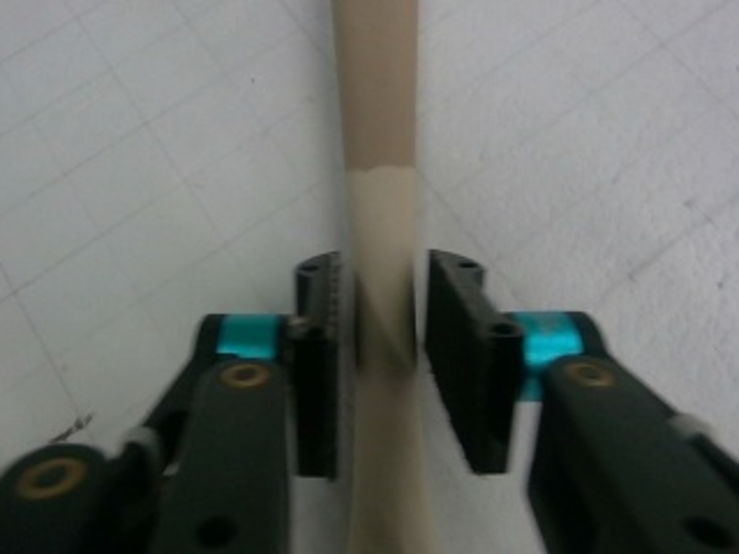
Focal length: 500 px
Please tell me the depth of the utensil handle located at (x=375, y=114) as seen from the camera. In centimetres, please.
9.6 centimetres
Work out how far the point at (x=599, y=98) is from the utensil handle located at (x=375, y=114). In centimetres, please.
6.5 centimetres
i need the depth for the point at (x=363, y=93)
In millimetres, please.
97 millimetres
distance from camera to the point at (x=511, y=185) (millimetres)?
122 millimetres
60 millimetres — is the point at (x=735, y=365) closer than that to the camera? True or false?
false
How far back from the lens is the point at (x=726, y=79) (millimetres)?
130 millimetres
